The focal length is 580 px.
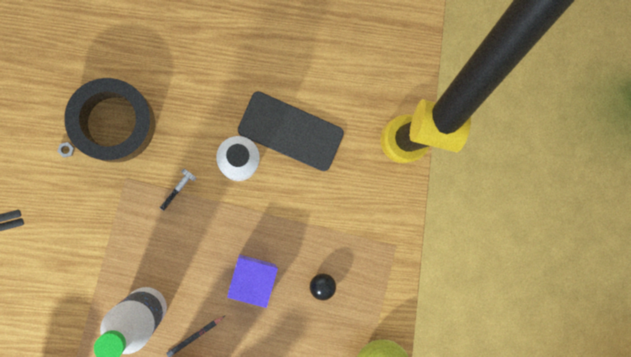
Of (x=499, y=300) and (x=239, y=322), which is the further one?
(x=499, y=300)

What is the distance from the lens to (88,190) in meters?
0.838

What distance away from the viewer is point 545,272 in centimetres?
170.9

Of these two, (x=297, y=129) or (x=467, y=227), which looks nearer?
(x=297, y=129)

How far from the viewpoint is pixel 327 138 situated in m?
0.875

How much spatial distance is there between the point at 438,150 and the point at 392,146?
86.1cm

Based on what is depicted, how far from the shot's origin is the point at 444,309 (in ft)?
5.471

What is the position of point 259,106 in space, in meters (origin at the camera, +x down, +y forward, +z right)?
(-0.107, 0.864, -0.084)

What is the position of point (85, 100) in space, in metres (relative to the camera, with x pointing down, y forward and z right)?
(-0.108, 0.796, -0.316)

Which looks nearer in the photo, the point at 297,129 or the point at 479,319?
the point at 297,129

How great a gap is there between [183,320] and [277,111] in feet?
1.108

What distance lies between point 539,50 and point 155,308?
1.423m

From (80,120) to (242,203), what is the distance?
253mm

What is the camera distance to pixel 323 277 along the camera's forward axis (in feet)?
2.761

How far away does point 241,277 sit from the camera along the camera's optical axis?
0.803 m

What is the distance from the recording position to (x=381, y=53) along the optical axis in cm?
89.9

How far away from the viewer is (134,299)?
0.738m
